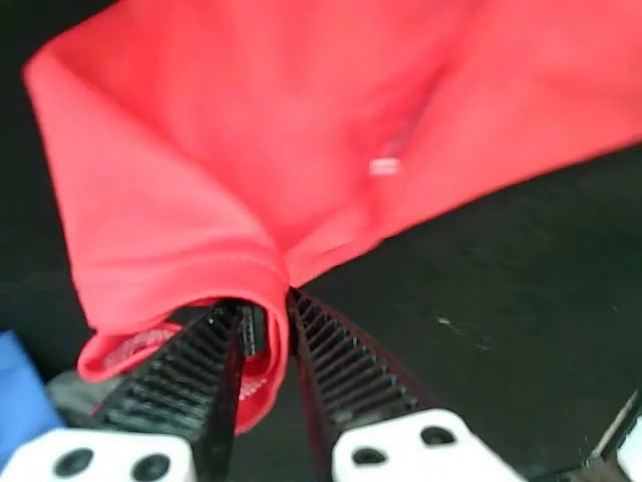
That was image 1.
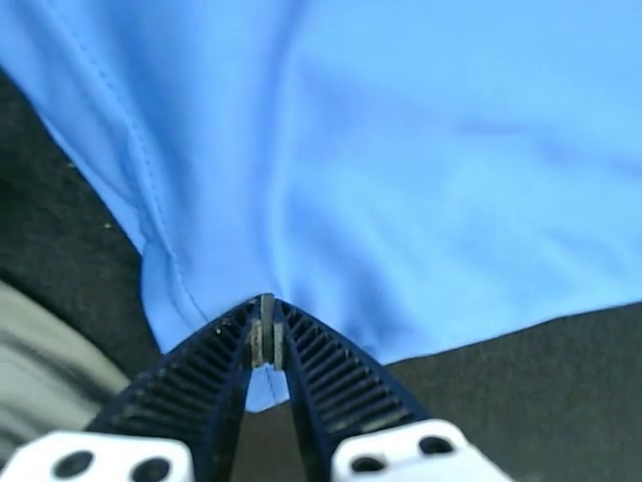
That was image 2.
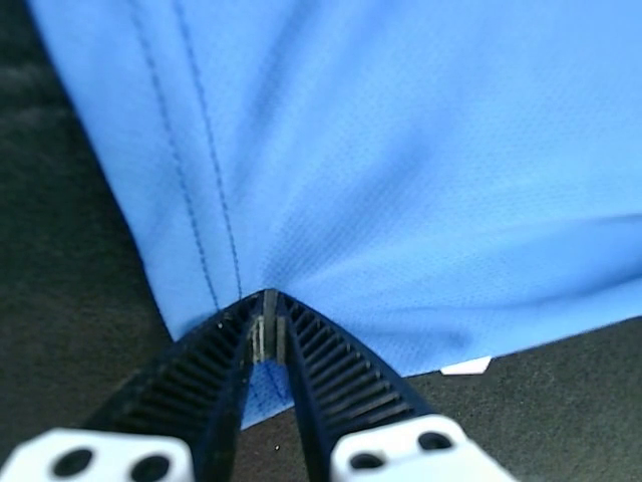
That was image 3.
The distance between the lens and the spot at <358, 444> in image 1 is 7.6 cm.
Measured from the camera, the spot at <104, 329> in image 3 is 14.2 cm away.
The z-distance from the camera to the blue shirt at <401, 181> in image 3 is 12.2 cm.
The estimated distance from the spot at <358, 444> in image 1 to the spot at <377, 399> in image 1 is 1.3 cm.
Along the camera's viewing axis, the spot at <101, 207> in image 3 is 12.0 cm out.
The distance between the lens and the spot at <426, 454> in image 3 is 7.4 cm.
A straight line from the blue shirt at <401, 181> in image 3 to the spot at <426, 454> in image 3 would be 6.9 cm long.
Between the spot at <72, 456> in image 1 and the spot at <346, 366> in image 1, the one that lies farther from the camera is the spot at <346, 366> in image 1.
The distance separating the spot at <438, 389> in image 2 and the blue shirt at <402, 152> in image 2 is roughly 8.7 cm.
